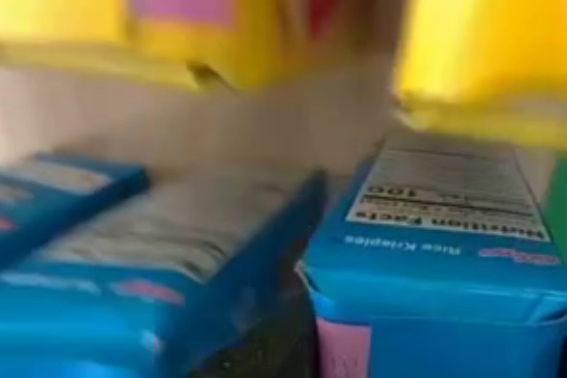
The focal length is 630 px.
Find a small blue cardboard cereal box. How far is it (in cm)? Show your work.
Location: (432, 263)
Edges: (321, 341), (562, 341)
Apparent span = 562 - 321 = 241 px
Real span ≈ 3.5 cm
Depth = focal length · real span / apparent span = 630 · 3.5 / 241 = 9.1 cm
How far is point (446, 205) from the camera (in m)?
0.118
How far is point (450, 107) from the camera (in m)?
0.081
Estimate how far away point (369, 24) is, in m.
0.185
